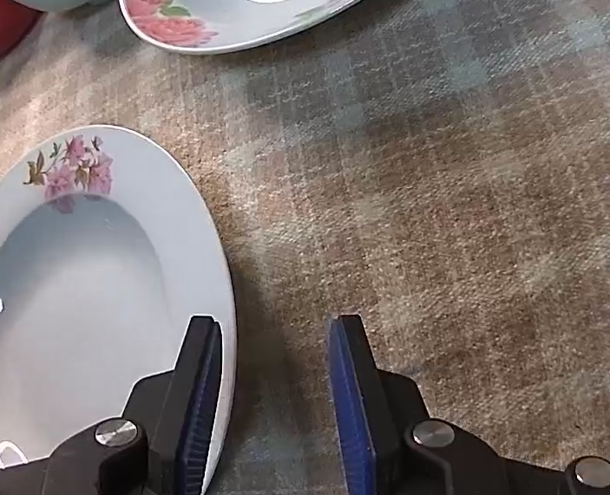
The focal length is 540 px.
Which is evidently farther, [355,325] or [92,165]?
[92,165]

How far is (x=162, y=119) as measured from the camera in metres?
0.244

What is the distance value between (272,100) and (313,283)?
0.265 feet

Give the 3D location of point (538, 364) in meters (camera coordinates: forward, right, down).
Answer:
(0.154, 0.073, 0.038)

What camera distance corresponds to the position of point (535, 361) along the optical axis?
154 mm

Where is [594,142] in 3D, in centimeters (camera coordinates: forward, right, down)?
(15.9, 9.8, -3.3)

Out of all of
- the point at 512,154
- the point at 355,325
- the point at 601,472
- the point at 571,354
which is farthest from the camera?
the point at 512,154

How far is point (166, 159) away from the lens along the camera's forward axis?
19.9cm

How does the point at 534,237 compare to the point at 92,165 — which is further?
the point at 92,165

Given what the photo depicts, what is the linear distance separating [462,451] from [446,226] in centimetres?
11.0

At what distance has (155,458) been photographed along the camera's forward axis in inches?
2.98

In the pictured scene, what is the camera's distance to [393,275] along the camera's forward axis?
181 mm

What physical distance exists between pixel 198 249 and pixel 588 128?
0.141m

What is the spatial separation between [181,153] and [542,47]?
0.523 feet

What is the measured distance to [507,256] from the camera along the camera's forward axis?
16.5cm

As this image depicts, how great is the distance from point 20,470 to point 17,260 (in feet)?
0.678

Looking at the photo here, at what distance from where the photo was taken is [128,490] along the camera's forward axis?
0.073 metres

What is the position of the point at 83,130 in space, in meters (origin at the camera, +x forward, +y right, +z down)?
(0.227, -0.102, -0.053)

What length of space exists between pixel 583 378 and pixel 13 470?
151 mm

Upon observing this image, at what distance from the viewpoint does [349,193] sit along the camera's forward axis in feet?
0.638

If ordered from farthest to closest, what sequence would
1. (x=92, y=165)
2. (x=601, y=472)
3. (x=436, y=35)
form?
(x=92, y=165) > (x=436, y=35) > (x=601, y=472)

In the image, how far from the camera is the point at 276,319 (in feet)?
0.639

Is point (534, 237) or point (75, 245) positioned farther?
point (75, 245)
